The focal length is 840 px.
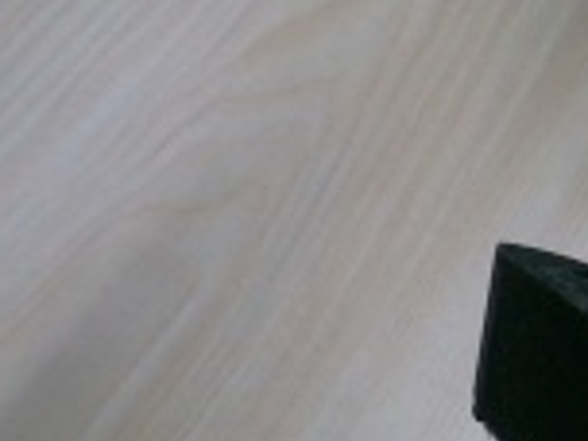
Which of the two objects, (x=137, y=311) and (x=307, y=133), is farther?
(x=307, y=133)

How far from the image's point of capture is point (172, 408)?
199mm

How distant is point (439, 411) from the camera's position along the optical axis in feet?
0.708

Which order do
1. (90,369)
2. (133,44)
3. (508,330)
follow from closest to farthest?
(508,330), (90,369), (133,44)

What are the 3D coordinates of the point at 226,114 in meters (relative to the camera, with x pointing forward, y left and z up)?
(0.232, 0.019, 0.029)

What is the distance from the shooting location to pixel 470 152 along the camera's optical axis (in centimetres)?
24.6

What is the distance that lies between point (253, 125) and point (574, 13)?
0.359 ft

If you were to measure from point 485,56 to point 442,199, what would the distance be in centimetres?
5.0

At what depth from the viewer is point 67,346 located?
19.8cm

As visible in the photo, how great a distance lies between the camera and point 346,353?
0.706ft

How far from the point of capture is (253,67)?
24.0 centimetres

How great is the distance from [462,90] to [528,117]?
0.066ft

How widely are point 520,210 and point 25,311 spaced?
0.136 metres

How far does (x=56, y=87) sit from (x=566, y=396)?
16.9 centimetres

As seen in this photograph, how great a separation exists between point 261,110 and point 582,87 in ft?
0.318

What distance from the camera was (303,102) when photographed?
0.239 m

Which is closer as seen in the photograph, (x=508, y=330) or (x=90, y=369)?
(x=508, y=330)

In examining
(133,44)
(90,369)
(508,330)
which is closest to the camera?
(508,330)

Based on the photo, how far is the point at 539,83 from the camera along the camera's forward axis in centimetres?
26.0

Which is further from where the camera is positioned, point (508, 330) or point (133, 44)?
point (133, 44)

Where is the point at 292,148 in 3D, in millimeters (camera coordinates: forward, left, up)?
(233, 2, 19)

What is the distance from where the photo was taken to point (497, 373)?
0.333 ft

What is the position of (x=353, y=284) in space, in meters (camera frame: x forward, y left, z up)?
(0.223, -0.014, -0.017)
